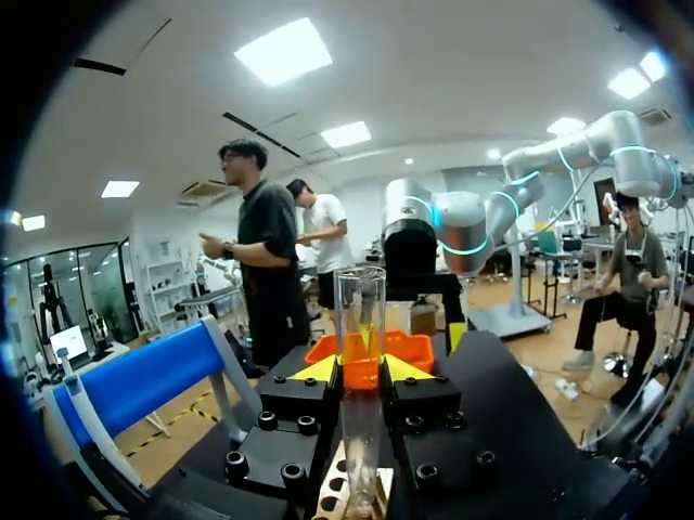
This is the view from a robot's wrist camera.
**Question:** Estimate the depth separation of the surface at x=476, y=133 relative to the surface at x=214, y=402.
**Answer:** 1.49 meters

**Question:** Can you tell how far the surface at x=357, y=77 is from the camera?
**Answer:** 1.58 meters

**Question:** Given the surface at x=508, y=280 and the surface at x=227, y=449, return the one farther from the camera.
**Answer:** The surface at x=508, y=280

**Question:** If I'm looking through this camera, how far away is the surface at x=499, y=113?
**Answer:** 2.18 meters

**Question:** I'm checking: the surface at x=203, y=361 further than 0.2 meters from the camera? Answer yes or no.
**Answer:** Yes

